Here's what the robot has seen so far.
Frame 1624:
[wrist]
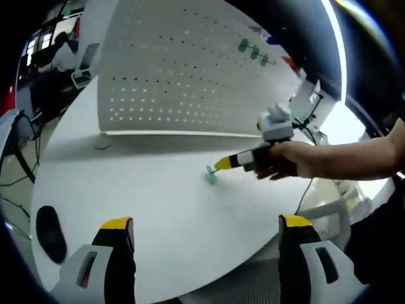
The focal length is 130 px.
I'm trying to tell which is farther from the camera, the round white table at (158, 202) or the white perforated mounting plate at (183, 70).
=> the white perforated mounting plate
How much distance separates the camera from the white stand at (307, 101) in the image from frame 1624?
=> about 365.6 centimeters
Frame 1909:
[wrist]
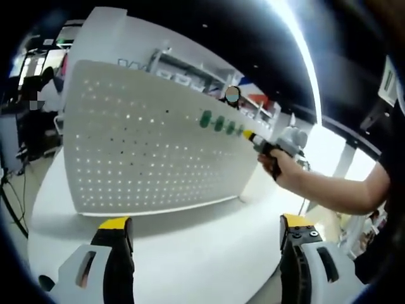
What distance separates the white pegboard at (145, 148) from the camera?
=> about 27.5 centimeters
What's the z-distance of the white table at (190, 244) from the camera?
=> about 32.0 centimeters
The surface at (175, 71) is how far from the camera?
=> about 230.0 centimeters
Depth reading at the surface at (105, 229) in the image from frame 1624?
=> about 6.5 centimeters
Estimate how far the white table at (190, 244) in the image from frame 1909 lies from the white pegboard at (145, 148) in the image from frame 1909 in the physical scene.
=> about 28.5 centimeters
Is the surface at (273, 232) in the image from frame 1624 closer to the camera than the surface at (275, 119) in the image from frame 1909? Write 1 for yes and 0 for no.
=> 1
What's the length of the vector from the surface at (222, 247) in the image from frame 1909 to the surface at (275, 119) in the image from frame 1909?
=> about 520.5 centimeters
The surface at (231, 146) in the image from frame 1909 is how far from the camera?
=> about 43.9 centimeters
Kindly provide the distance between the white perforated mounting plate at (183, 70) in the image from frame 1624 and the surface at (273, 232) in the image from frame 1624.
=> about 44.5 centimeters
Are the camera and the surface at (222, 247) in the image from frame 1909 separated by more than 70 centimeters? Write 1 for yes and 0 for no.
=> 0
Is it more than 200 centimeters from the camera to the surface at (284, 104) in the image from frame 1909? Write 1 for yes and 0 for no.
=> 1
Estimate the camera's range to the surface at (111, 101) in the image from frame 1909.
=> about 18.6 centimeters
